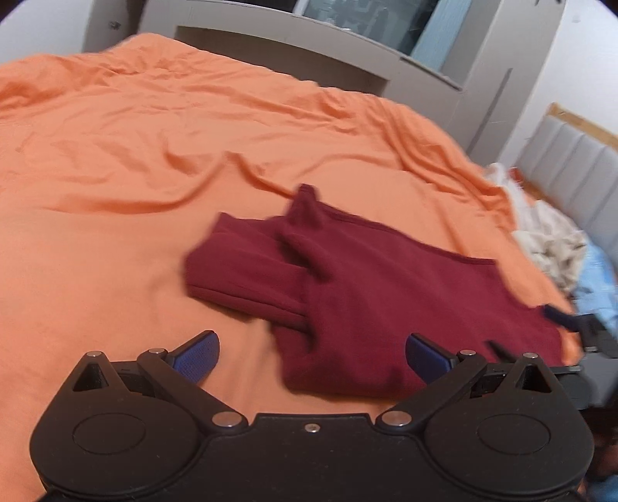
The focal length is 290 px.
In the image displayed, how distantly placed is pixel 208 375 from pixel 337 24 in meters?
2.76

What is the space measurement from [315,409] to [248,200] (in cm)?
28.7

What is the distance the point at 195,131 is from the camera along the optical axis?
0.47 meters

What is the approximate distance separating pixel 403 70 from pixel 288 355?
1.86 m

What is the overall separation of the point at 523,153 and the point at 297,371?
1760 mm

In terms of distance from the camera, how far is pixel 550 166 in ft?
3.42

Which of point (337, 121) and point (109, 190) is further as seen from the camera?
point (337, 121)

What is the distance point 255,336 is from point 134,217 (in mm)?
182

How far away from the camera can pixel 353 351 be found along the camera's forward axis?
16.2cm

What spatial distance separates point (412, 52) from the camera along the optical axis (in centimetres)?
166.4

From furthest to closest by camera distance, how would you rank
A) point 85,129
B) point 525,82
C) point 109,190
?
point 525,82 > point 85,129 > point 109,190

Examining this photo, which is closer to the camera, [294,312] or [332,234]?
[294,312]

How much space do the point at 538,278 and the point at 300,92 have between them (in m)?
0.82

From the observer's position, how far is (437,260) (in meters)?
0.38

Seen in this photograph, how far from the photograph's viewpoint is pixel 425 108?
1.57 meters

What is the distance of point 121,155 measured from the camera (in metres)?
0.33

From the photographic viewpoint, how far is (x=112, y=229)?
18.6cm

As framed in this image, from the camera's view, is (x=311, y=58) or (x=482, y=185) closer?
(x=482, y=185)

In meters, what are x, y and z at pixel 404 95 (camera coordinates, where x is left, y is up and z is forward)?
(-0.562, 1.075, 1.521)

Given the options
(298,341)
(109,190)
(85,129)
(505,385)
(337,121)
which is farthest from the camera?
(337,121)

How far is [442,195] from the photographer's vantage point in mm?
694

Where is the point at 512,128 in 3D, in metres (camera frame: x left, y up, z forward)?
(-1.459, 1.025, 1.584)

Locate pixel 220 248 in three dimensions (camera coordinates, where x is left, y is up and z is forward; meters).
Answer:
(0.068, 0.014, 0.202)
